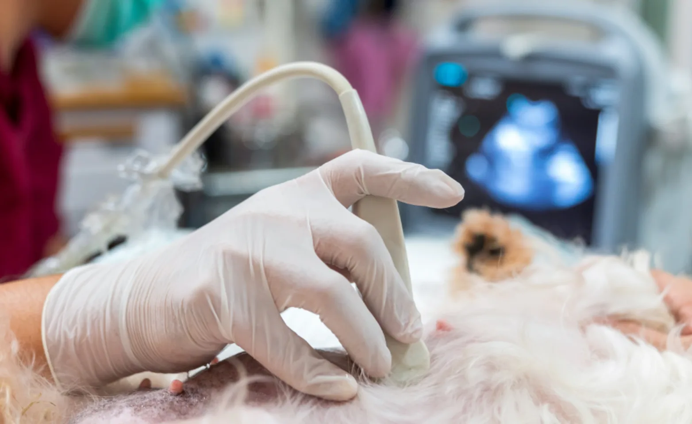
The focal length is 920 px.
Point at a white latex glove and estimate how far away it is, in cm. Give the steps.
Location: (250, 285)
Endpoints: (46, 351), (461, 195)
Apparent size = √((461 - 46)² + (351 - 195)²) = 443 px
Real size ≈ 20.5 cm
Distance from the camera = focal length × real size / apparent size = 920 × 20.5 / 443 = 42.6 cm
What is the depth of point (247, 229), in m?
0.423
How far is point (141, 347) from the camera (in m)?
0.439
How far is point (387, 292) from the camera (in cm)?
42.8
